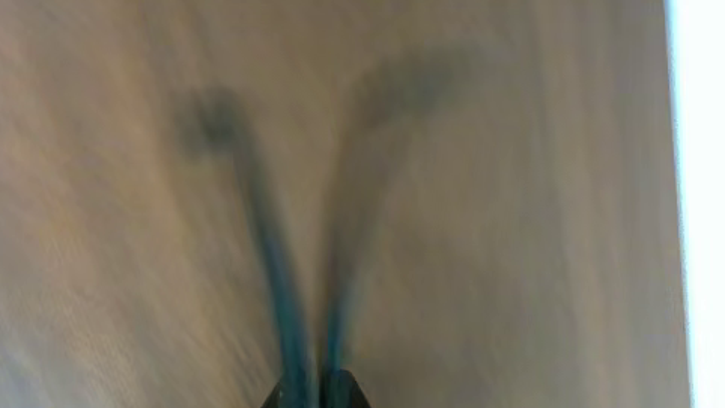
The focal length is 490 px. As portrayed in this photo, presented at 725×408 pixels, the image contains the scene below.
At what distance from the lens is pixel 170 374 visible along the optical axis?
0.877ft

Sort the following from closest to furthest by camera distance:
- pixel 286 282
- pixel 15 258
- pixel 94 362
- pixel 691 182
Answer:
pixel 15 258, pixel 94 362, pixel 286 282, pixel 691 182

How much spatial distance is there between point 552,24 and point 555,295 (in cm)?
21.0

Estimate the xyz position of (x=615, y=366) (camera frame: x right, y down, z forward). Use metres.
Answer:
(0.228, 0.147, 0.450)

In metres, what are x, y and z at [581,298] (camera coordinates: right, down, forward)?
(0.183, 0.080, 0.420)

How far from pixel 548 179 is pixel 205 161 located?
10.25 inches

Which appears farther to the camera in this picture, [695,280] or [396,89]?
[695,280]

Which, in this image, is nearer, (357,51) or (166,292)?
(166,292)

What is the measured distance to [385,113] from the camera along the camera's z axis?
1.037 feet

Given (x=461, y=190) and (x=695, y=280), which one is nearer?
(x=461, y=190)

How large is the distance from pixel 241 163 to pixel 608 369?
377 millimetres

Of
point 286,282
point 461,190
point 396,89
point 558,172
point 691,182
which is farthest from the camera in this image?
point 691,182

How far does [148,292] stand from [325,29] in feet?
0.599

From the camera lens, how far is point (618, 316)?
1.460ft

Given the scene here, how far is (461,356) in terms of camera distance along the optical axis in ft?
1.196

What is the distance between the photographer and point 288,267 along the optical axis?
0.295 metres

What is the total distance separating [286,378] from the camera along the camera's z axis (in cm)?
30.1

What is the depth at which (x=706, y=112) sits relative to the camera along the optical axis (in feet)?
1.420

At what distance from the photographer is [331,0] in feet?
0.959

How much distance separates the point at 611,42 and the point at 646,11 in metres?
0.048

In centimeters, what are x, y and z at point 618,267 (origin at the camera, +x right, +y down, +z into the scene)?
(22.2, 5.5, 43.8)

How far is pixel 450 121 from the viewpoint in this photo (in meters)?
0.340
